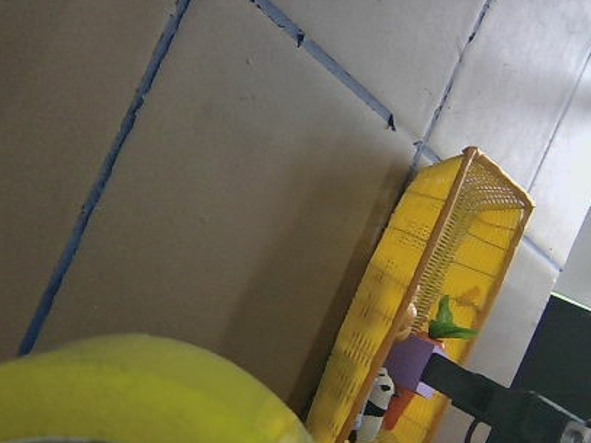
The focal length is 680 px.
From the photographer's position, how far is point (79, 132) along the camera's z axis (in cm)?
40.9

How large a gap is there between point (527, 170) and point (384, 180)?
0.439 metres

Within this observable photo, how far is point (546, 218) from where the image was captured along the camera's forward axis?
124.0cm

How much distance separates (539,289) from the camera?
54.35 inches

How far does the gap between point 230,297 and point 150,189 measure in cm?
15.3

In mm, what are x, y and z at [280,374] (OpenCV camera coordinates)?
(-15, 157, 700)

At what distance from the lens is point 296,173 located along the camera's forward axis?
0.601 metres

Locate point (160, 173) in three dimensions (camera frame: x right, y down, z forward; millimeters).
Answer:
(-95, -34, 473)

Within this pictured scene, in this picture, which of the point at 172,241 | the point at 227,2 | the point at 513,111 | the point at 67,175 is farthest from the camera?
the point at 513,111

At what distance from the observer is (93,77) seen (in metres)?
0.403

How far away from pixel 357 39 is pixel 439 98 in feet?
0.626

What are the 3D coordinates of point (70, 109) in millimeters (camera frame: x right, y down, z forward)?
(-135, -67, 399)

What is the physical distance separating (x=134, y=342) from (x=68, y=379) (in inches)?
0.82

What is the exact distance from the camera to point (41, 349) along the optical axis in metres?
0.445

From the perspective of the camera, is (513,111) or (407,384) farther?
(513,111)

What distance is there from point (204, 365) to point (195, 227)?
1.282 ft

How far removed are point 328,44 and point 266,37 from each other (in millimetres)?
81

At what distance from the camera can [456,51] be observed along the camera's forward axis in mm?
755

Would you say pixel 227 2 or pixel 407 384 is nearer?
pixel 227 2

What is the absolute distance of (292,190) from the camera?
605 millimetres

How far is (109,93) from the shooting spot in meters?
0.416

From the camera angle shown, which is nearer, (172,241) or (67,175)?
(67,175)

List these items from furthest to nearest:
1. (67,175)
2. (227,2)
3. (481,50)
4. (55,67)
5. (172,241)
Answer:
(481,50), (172,241), (227,2), (67,175), (55,67)
